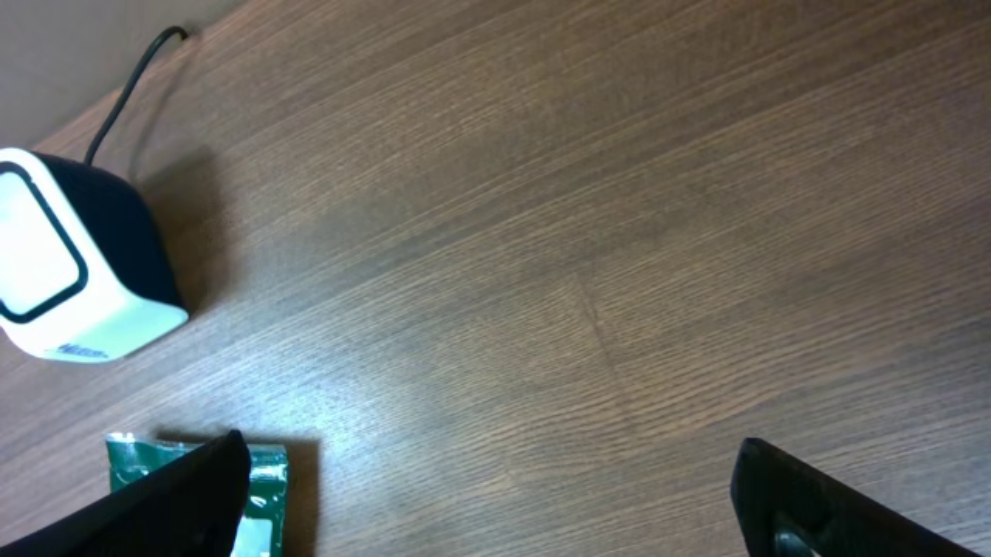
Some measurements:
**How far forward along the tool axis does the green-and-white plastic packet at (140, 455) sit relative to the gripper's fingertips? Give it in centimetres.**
17.4

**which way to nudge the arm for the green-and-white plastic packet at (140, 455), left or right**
left

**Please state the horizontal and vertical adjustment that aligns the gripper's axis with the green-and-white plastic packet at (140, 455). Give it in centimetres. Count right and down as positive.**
(-23.1, 17.0)

